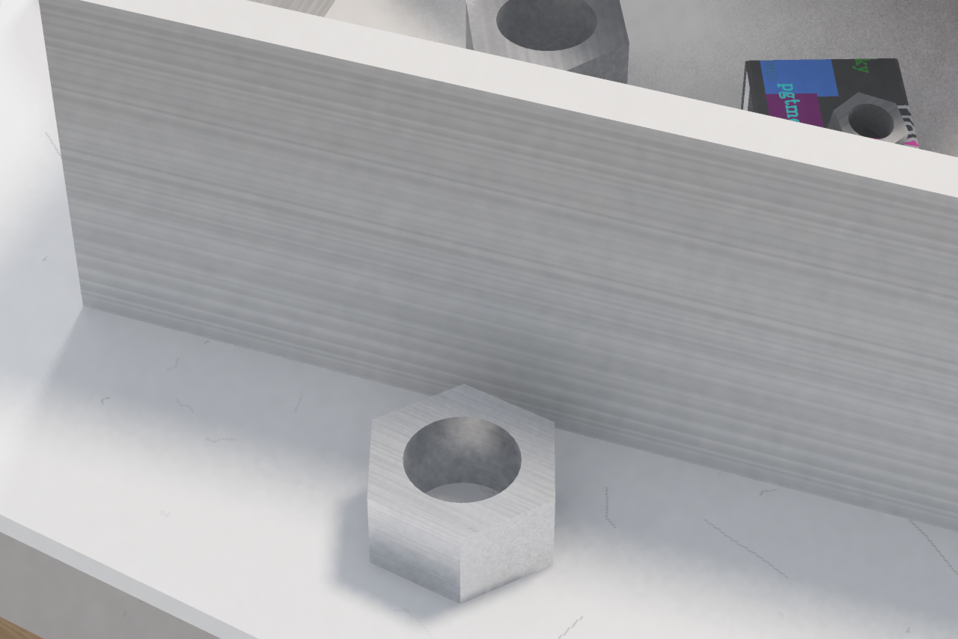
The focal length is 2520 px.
Of the spot at (926, 27) and the spot at (426, 251), nearest the camera position is the spot at (426, 251).
Taking depth into account, the nut at (456, 453) and the spot at (398, 304) are 0.030 m apart.
Between the spot at (522, 550) and the spot at (426, 251), the distance is 0.056 m.
The direct distance between the spot at (623, 533) and the spot at (72, 140) works out to 0.123 m.
